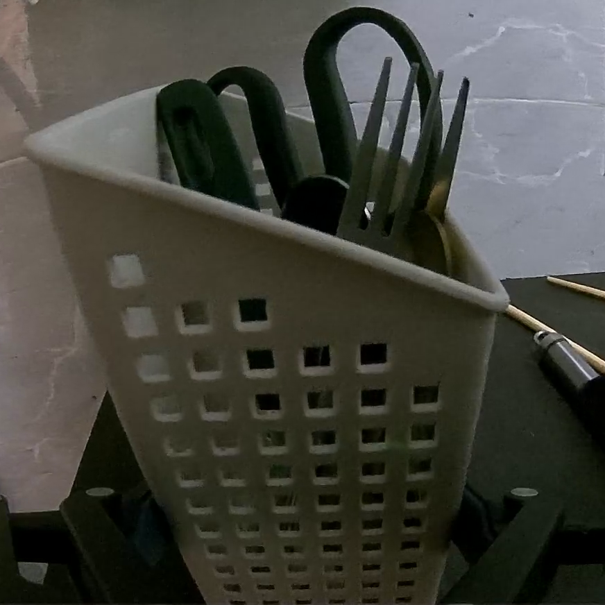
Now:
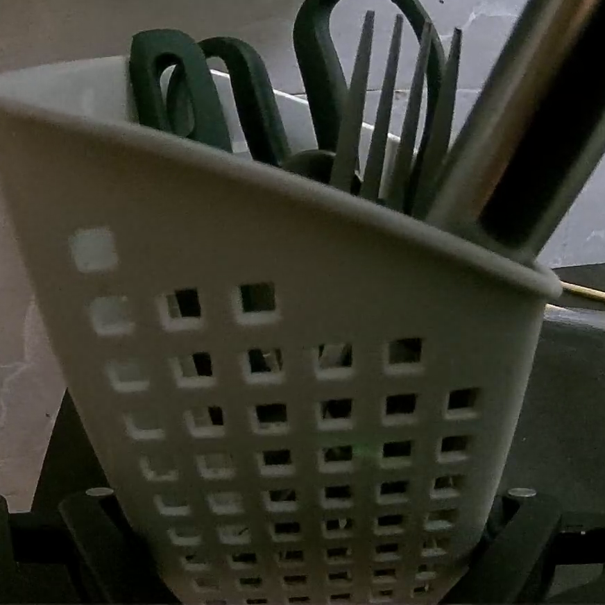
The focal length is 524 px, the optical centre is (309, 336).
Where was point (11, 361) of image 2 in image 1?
[59, 345]
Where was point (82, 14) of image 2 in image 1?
[128, 27]
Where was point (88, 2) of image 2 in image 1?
[134, 15]
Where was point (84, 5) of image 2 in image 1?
[130, 18]
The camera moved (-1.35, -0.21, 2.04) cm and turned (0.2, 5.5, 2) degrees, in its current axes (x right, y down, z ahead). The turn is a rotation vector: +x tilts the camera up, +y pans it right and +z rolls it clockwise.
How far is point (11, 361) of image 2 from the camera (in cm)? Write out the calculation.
Same point in image 1: (59, 345)
Lens distortion: too large to triangulate
Depth by eye ≈ 33.9 cm
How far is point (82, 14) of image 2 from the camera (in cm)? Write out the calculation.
Same point in image 1: (128, 27)
Lens distortion: too large to triangulate
Depth by eye ≈ 23.5 cm
